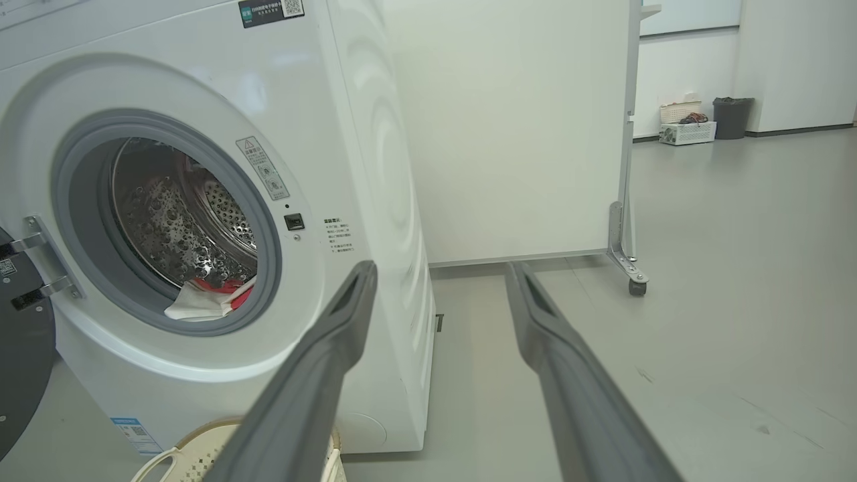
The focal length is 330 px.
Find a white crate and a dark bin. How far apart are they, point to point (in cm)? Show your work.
White crate: at (683, 130), depth ~ 237.9 cm
Dark bin: at (731, 117), depth ~ 225.2 cm
Difference across the image ~ 26.7 cm
Depth difference = 237.9 - 225.2 = 12.7 cm
Straight-line distance = sqrt(difference across the image**2 + depth difference**2) = sqrt(26.7**2 + 12.7**2) = 29.6 cm
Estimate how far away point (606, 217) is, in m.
1.02
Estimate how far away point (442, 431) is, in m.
0.66
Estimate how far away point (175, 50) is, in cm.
33.0
